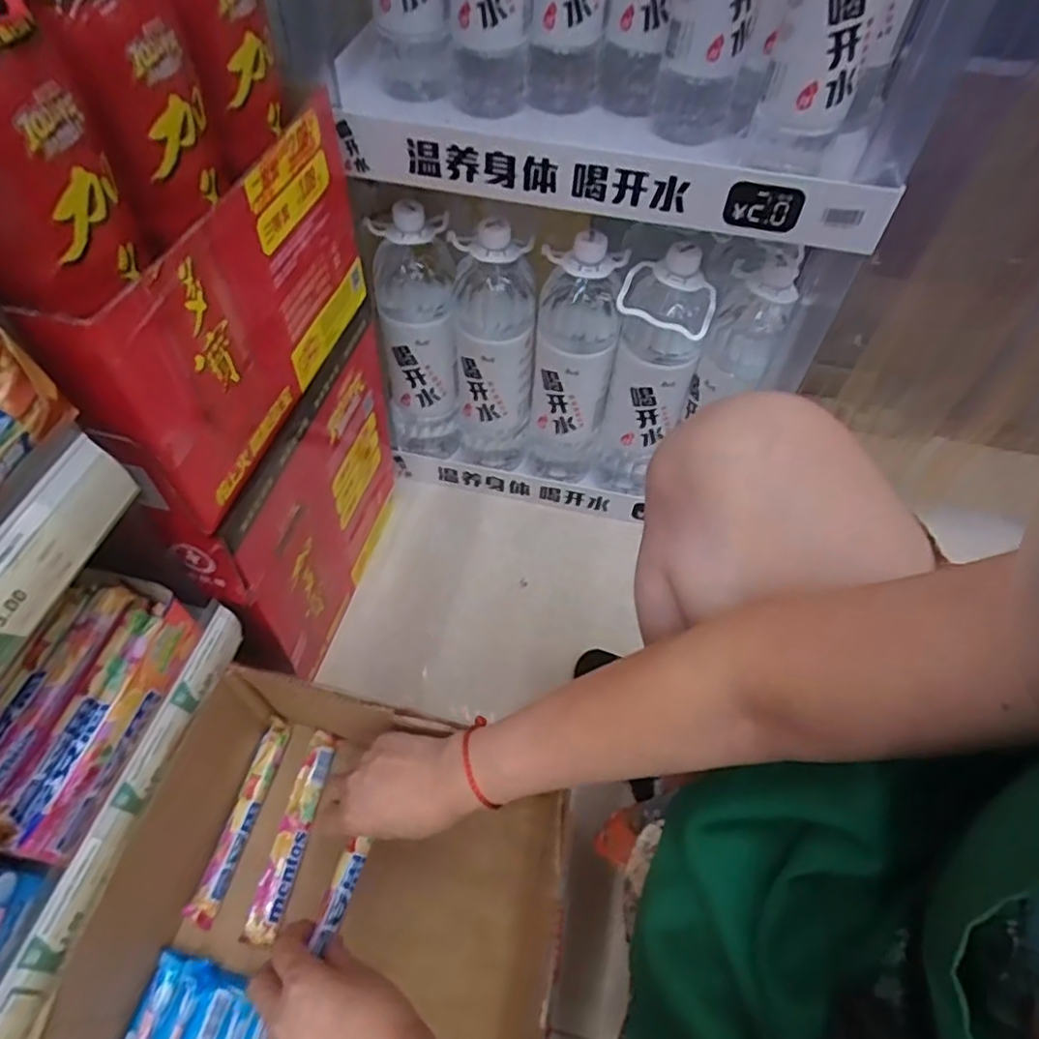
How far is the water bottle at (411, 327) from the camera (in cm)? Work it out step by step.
Edge pixels: (402, 197), (438, 456)
Real span ≈ 29.9 cm
Apparent span = √((438 − 402)² + (456 − 197)²) = 261 px
Focal length ≈ 660 px
Depth = focal length × real span ÷ apparent span = 660 × 29.9 ÷ 261 = 75.6 cm
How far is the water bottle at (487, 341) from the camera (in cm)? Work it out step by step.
Edge pixels: (490, 216), (503, 467)
Real span ≈ 28.1 cm
Apparent span = √((503 − 490)² + (467 − 216)²) = 251 px
Depth = focal length × real span ÷ apparent span = 660 × 28.1 ÷ 251 = 73.9 cm
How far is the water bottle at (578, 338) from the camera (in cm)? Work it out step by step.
Edge pixels: (589, 227), (565, 479)
Real span ≈ 28.6 cm
Apparent span = √((589 − 565)² + (479 − 227)²) = 253 px
Depth = focal length × real span ÷ apparent span = 660 × 28.6 ÷ 253 = 74.6 cm
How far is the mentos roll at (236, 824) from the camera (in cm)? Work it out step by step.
Edge pixels: (285, 722), (194, 925)
Real span ≈ 18.8 cm
Apparent span = √((285 − 194)² + (925 − 722)²) = 222 px
Depth = focal length × real span ÷ apparent span = 660 × 18.8 ÷ 222 = 55.9 cm
